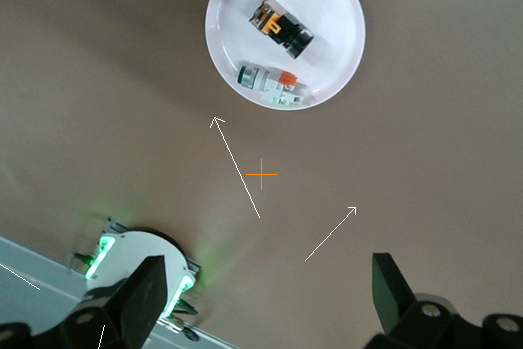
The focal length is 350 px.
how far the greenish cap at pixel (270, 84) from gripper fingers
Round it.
Approximately 0.28 metres.

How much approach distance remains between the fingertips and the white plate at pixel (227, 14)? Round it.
Approximately 0.27 metres.

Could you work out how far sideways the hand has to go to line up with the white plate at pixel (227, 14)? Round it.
Left 0.06 metres.

